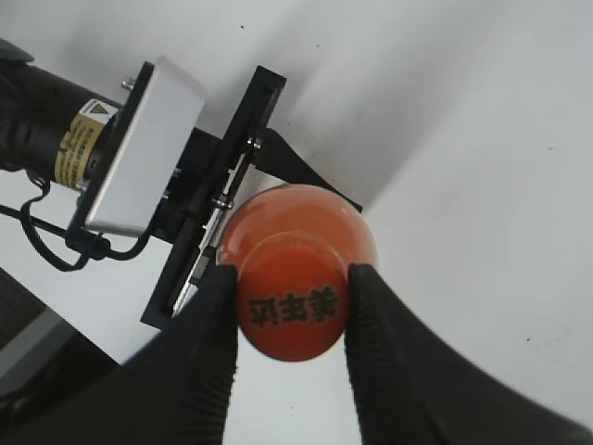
What is the distance that the fingertips are from the cap @ (292, 311)?
0.8 centimeters
